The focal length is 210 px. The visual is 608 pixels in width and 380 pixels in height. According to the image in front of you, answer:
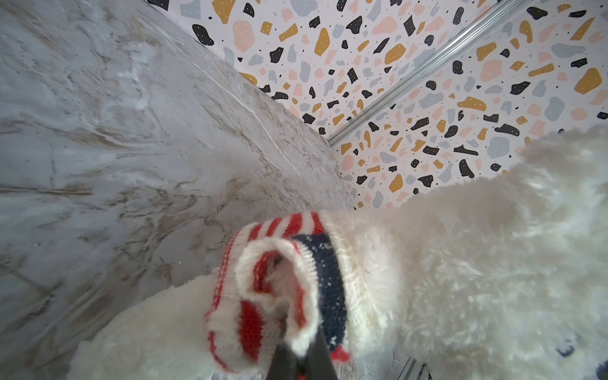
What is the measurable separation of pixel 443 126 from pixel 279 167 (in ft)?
1.930

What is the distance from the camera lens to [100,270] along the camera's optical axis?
0.180 metres

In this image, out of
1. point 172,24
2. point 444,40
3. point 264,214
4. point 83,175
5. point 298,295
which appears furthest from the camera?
point 444,40

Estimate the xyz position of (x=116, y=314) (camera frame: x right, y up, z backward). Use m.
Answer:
(-0.152, -0.088, -0.176)

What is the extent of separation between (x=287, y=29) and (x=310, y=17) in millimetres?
60

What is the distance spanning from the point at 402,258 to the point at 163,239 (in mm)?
232

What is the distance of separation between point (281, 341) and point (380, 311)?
58 millimetres

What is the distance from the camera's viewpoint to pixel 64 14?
0.839 ft

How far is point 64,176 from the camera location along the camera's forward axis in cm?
18.9

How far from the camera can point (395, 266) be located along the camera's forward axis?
0.117m

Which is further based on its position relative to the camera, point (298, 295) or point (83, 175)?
point (83, 175)

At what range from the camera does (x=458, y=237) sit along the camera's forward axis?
11.4cm

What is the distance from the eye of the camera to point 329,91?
71.3 centimetres

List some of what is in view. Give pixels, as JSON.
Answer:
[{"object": "small knit sweater", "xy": [263, 296]}]

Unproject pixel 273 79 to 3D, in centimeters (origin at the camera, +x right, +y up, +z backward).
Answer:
(-7.8, 32.7, -61.7)

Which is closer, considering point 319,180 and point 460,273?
point 460,273

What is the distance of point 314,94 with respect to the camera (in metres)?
0.705

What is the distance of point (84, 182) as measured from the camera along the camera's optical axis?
0.198 metres
